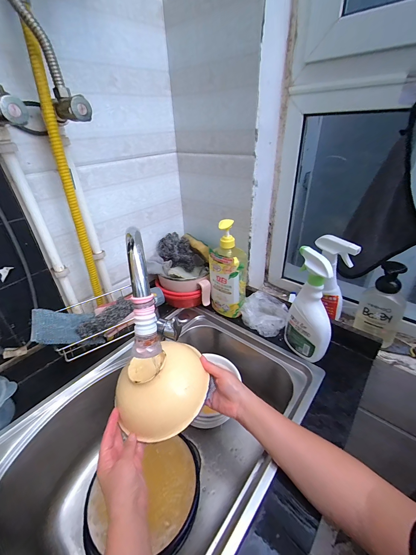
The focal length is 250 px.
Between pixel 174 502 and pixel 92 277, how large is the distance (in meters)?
0.45

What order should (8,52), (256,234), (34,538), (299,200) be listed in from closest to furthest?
(8,52) → (34,538) → (256,234) → (299,200)

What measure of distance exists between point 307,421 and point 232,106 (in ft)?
2.15

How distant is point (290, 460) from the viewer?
1.204ft

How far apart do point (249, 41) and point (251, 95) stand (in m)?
0.08

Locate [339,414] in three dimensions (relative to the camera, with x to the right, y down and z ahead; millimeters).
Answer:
(245, 256, 460)

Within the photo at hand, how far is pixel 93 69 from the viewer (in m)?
0.48

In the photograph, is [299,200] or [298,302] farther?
[299,200]

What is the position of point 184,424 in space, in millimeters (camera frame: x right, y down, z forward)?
(-39, 246, 414)

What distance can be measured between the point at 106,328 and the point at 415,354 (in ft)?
2.19

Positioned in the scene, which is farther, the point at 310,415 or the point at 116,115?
the point at 116,115

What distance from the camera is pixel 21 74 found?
402 mm

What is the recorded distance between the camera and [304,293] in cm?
51.3

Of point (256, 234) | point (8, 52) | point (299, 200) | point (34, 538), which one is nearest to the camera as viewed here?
point (8, 52)

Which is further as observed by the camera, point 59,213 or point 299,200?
point 299,200

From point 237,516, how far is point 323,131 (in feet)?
4.07

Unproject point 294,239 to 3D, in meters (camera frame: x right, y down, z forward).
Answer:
(0.448, -0.197, 1.272)

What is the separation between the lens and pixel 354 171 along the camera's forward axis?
3.115 feet

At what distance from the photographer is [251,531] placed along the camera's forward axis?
0.34 metres

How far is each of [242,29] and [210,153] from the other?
23.0 centimetres

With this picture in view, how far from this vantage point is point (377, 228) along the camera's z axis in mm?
546

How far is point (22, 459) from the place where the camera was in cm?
49.7

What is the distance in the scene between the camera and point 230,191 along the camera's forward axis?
2.081 ft
